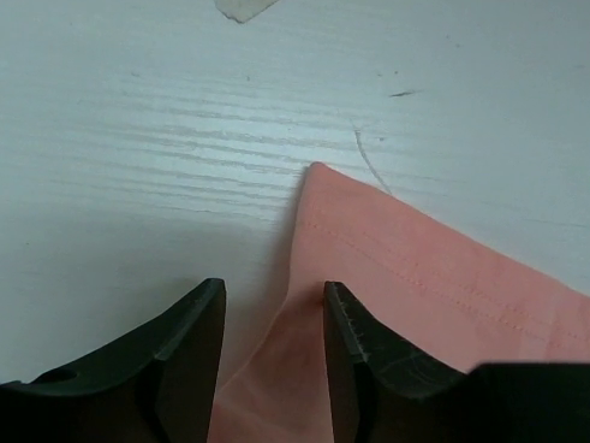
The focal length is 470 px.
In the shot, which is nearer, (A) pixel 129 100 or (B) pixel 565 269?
(A) pixel 129 100

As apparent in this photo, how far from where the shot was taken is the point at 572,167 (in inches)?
7.78

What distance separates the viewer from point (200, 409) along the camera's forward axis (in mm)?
112

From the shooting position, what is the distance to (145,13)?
0.17m

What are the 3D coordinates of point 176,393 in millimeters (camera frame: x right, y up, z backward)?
(-23, -33, -89)

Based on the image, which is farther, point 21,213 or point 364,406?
point 21,213

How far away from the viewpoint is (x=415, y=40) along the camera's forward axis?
18.6 cm

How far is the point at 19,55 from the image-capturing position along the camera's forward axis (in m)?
0.16

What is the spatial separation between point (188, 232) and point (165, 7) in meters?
0.08

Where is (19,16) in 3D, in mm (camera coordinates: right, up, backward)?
(-94, 70, -161)

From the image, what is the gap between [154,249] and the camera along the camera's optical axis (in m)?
0.17

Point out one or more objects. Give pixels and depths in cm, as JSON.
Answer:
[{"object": "pink cloth", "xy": [490, 294], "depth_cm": 19.1}]

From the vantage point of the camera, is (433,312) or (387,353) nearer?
(387,353)

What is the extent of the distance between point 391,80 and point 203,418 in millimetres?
138

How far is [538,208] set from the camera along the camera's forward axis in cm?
19.5

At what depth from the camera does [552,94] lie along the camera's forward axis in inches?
7.72

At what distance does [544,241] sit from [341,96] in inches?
4.06
